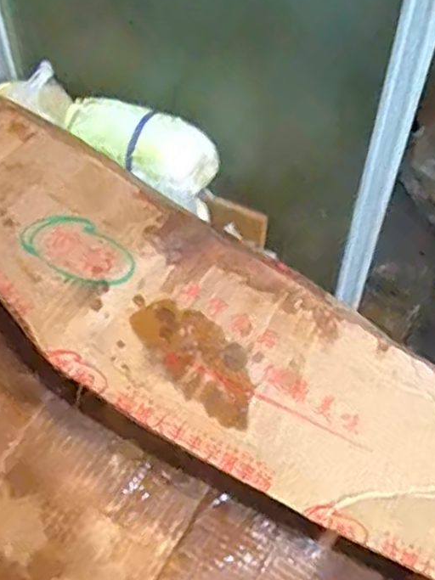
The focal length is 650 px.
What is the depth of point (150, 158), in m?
1.179
